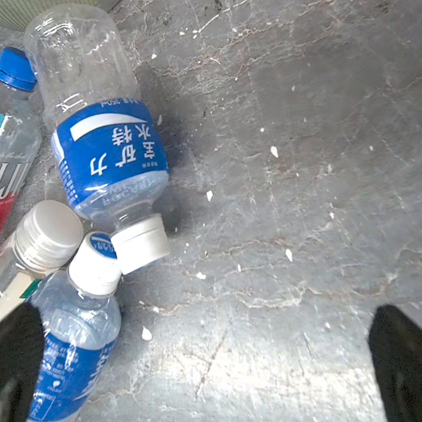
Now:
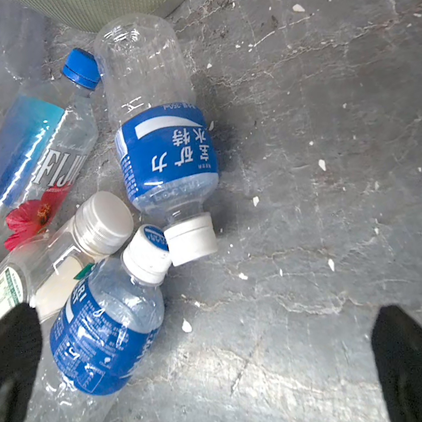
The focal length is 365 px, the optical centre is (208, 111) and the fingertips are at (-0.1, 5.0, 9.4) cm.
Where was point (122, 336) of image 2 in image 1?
[71, 356]
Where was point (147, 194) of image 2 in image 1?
[88, 200]
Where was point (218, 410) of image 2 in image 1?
[183, 418]
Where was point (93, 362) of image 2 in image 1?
[41, 388]
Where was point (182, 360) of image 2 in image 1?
[144, 370]
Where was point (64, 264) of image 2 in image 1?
[9, 282]
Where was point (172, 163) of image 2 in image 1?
[113, 164]
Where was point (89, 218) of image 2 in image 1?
[30, 231]
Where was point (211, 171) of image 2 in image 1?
[157, 169]
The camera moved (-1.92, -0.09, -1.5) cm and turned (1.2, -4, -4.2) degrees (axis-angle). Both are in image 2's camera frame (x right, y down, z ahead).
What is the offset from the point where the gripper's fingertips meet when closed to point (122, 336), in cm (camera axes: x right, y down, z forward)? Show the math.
Match in image 1: (71, 356)
Lens distortion: small
Corrected for the turn = (71, 356) rotated by (-1.2, 4, 4.2) degrees = (80, 351)
Disparity in x = 80 - 122 = -42 px
Pixels from centre = 80 - 208 = -128 px
Depth = (focal length * move right - pixels from centre * move ahead) / disparity = (365 * (-1.92) - (-128) * (-1.5)) / (-42) = (-700.8 - 192) / (-42) = -892.8 / (-42) = 21.3 cm
Right of the camera: about -5.0 cm
Down from the camera: about 12.3 cm
Offset = (right, down, depth) - fingertips = (-5.0, 12.3, 21.3) - (-0.1, 5.0, 9.4) = (-4.9, 7.3, 11.9) cm
Between the fingers? no
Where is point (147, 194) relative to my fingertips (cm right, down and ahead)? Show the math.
Match in image 1: (88, 200)
Lens distortion: small
Corrected for the turn = (88, 200) rotated by (-1.2, 4, 4.2) degrees = (109, 198)
Disparity in x = 109 - 147 = -38 px
Pixels from centre = 109 - 208 = -99 px
Depth = (focal length * move right - pixels from centre * move ahead) / disparity = (365 * (-1.92) - (-99) * (-1.5)) / (-38) = (-700.8 - 148.5) / (-38) = -849.3 / (-38) = 22.3 cm
Right of the camera: about -3.7 cm
Down from the camera: about 4.8 cm
Offset = (right, down, depth) - fingertips = (-3.7, 4.8, 22.3) - (-0.1, 5.0, 9.4) = (-3.6, -0.2, 12.9) cm
Between the fingers? no
